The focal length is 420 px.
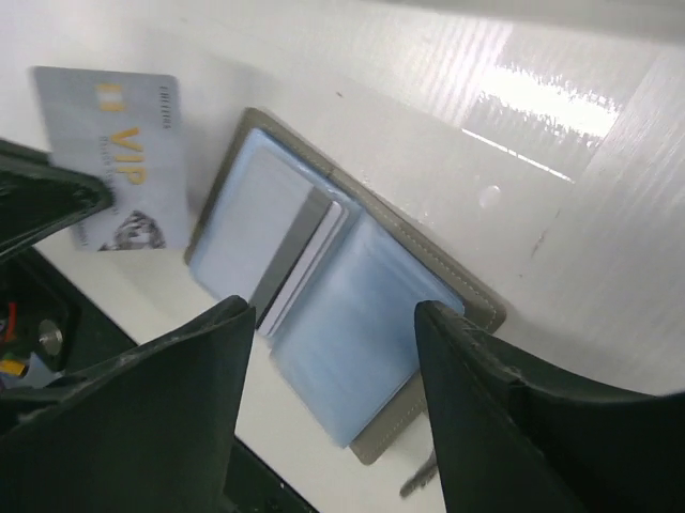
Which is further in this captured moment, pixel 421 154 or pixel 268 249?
pixel 268 249

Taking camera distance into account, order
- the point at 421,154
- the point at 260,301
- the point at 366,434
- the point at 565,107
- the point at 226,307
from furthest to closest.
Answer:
the point at 260,301 → the point at 366,434 → the point at 421,154 → the point at 565,107 → the point at 226,307

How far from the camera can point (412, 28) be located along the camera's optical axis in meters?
0.175

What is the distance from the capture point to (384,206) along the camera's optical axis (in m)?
0.191

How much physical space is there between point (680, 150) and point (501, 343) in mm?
104

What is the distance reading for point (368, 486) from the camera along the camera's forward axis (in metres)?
0.221

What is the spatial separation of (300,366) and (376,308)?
5.7 cm

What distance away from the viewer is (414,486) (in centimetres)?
20.8

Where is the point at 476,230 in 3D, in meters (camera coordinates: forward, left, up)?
(0.174, -0.057, 0.010)

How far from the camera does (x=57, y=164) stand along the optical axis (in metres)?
0.182

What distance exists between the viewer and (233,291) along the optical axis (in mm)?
231

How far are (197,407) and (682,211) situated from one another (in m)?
0.163

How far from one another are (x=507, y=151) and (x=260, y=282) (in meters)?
0.134

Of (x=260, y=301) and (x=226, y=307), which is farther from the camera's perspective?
(x=260, y=301)

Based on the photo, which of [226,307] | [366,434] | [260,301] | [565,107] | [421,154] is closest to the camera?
[226,307]

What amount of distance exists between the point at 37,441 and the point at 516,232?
0.162 m

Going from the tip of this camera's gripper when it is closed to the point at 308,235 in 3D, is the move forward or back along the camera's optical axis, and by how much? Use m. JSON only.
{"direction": "forward", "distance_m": 0.053}

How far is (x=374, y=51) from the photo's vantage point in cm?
18.4

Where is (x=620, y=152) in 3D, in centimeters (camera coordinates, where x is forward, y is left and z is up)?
(14.7, -9.9, 3.6)

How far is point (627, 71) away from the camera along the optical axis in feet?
0.468

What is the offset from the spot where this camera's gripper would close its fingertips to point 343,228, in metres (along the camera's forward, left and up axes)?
(0.045, -0.004, 0.030)

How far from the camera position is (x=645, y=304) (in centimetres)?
15.0

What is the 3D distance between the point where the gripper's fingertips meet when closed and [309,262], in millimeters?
58

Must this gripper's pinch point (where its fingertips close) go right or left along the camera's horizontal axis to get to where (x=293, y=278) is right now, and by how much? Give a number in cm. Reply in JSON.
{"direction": "left", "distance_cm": 2.0}

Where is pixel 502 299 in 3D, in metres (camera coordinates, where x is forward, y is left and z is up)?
(0.173, -0.067, -0.019)

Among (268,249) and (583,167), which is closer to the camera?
(583,167)
